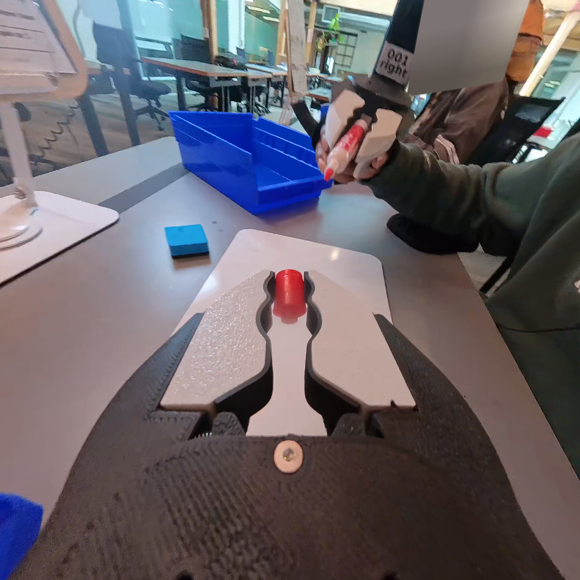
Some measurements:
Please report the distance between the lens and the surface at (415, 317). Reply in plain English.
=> The range from the camera to the surface at (415, 317) is 0.307 m.
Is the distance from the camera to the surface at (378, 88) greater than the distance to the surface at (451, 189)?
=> No
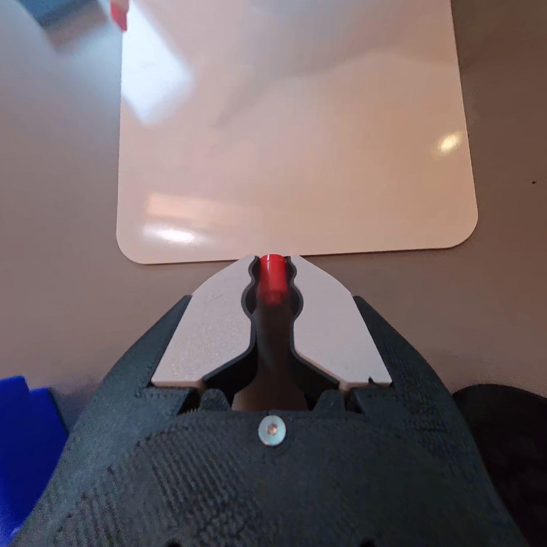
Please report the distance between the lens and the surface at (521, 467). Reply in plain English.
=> The range from the camera to the surface at (521, 467) is 0.112 m.
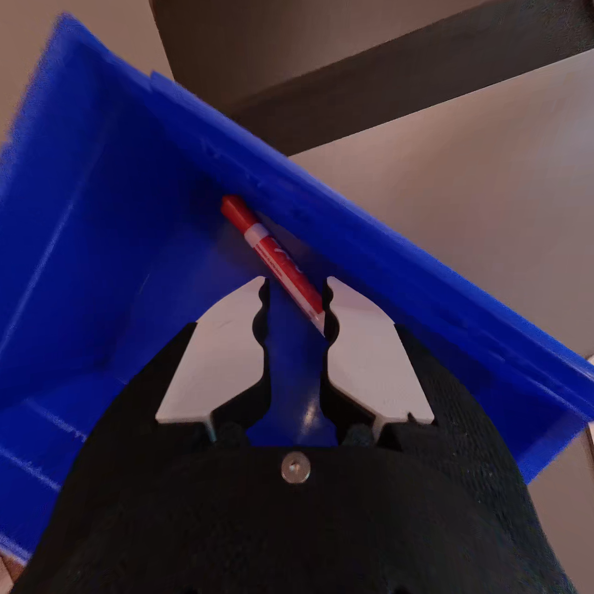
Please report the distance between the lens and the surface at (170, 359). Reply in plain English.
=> The range from the camera to the surface at (170, 359) is 0.079 m.
